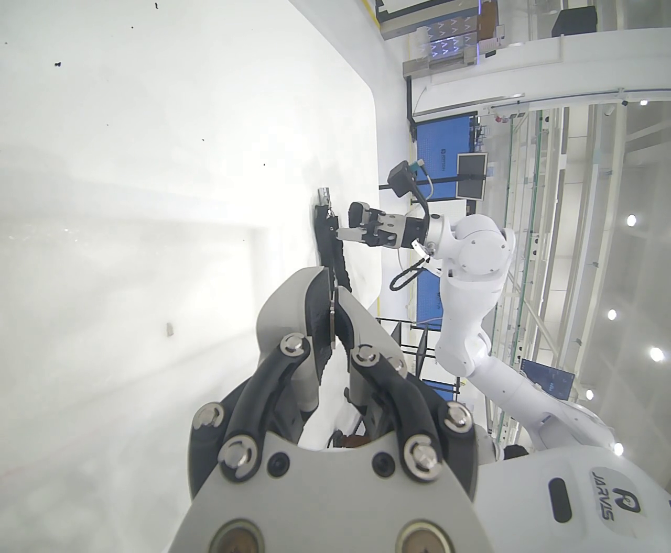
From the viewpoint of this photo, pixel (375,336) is 0.1 m away.
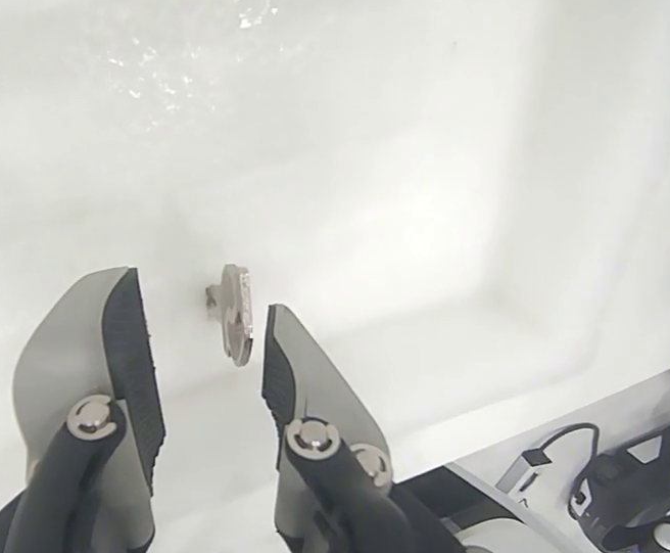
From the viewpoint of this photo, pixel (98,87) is 0.1 m away.
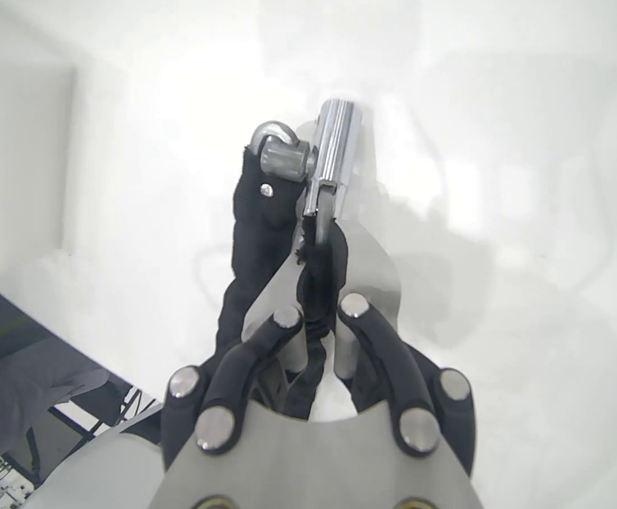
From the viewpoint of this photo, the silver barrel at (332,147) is 0.1 m away.
